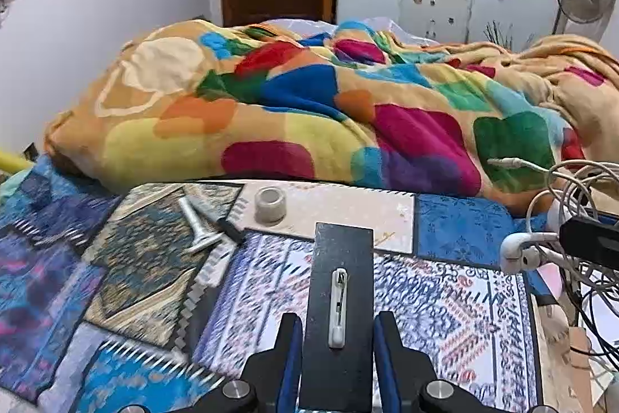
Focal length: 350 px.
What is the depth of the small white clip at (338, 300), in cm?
13.0
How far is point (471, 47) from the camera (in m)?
0.87
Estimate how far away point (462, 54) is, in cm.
86.0
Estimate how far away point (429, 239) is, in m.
0.39
